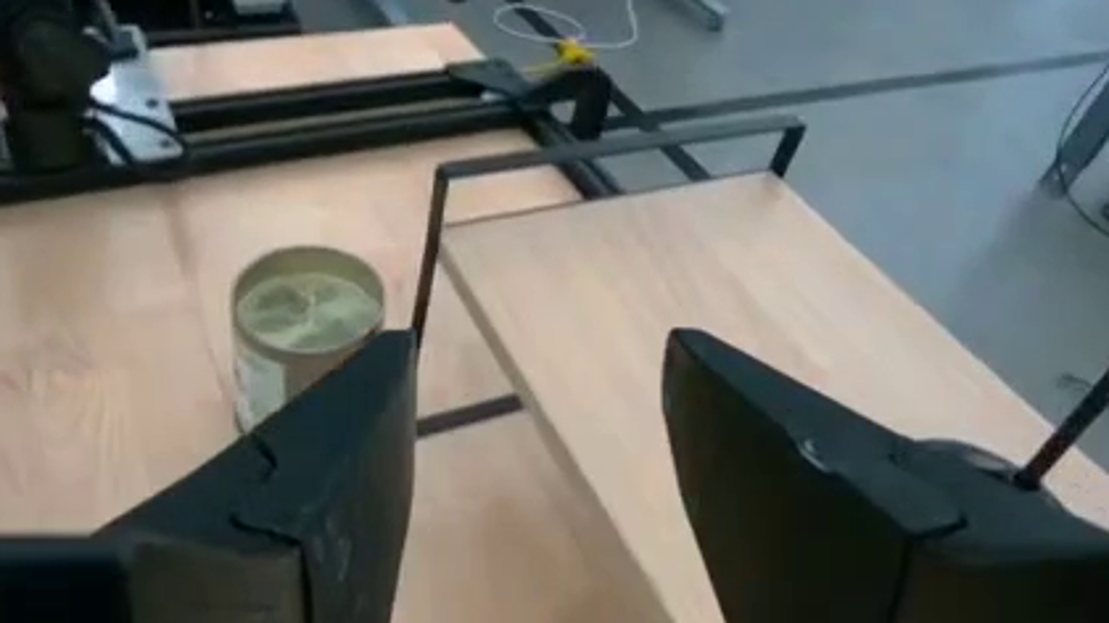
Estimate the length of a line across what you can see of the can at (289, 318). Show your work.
True size ≈ 8.0 cm
Endpoints: (233, 358), (365, 265)
Size in pixels = √((365 - 233)² + (358 - 265)²) = 161 px
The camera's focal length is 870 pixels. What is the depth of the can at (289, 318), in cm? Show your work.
Depth = focal length × true size / size in pixels = 870 × 8.0 / 161 = 43.2 cm
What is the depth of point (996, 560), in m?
0.051
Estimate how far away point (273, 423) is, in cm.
7.8
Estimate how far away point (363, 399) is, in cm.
8.4
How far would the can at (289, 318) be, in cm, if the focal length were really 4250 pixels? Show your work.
Depth = focal length × true size / size in pixels = 4250 × 8.0 / 161 = 211.2 cm
